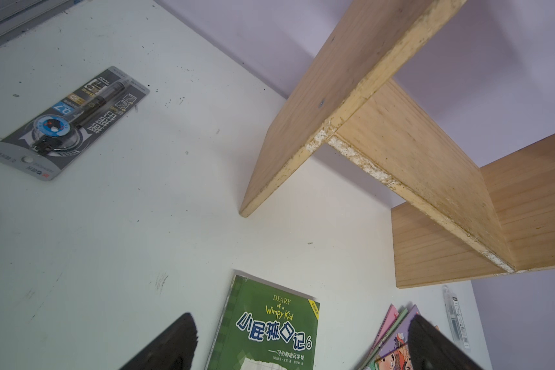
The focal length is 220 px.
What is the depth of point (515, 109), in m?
0.504
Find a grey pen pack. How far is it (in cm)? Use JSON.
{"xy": [49, 142], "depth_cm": 25.0}
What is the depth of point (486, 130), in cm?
55.3
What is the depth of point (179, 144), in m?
0.341
